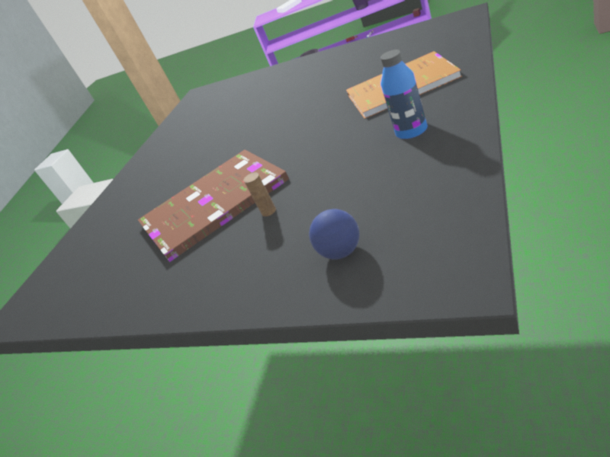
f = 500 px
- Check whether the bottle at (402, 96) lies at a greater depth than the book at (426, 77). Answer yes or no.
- no
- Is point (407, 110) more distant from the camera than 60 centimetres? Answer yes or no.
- yes
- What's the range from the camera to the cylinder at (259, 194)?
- Depth: 76.1 centimetres.
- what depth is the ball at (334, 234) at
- 60.2 centimetres.
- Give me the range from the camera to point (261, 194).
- The camera is 76.2 centimetres from point (261, 194).
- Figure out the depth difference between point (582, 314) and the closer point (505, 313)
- Estimated 92.3 centimetres.
